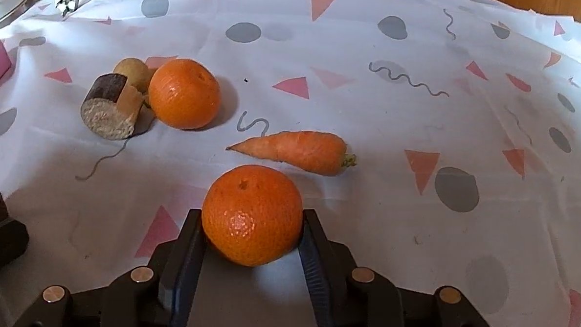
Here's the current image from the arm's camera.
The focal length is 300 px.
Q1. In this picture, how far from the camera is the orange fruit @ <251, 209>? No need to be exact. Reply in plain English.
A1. The camera is 10 cm from the orange fruit @ <251, 209>.

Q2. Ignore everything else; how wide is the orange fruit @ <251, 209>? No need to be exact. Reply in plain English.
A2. Something like 4 cm.

